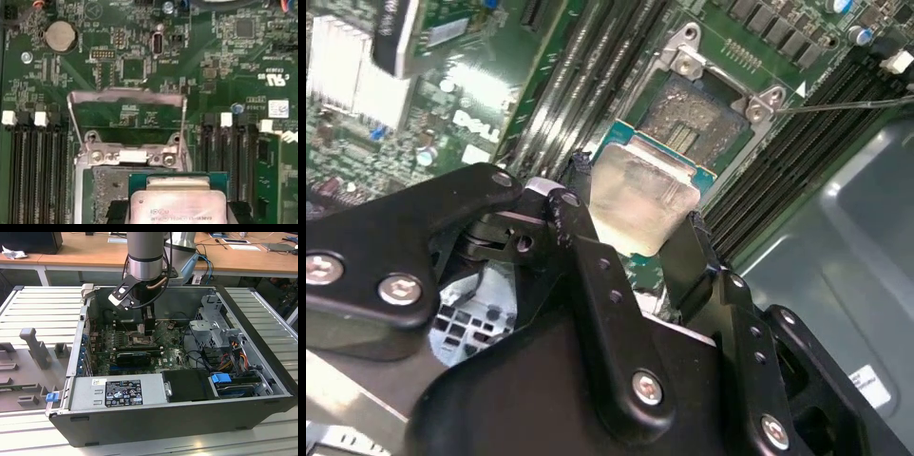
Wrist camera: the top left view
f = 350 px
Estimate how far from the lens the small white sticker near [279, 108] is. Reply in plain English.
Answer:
Looks like 22.7 cm.
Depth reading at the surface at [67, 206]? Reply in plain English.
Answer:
23.5 cm or so.
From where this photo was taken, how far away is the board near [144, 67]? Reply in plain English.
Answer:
The depth is 23.0 cm.
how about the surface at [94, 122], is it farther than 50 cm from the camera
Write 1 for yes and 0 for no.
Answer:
0
